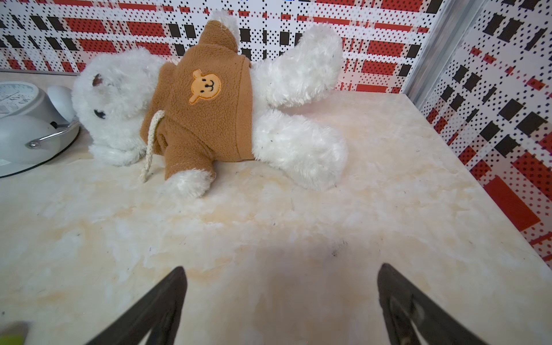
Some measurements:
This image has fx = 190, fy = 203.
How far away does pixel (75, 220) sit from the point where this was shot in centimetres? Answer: 19.3 centimetres
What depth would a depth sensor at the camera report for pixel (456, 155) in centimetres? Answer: 31.8 centimetres
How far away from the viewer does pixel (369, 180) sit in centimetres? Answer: 25.1 centimetres
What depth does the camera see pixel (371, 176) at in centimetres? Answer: 25.5 centimetres
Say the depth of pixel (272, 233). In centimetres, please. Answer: 19.7 centimetres
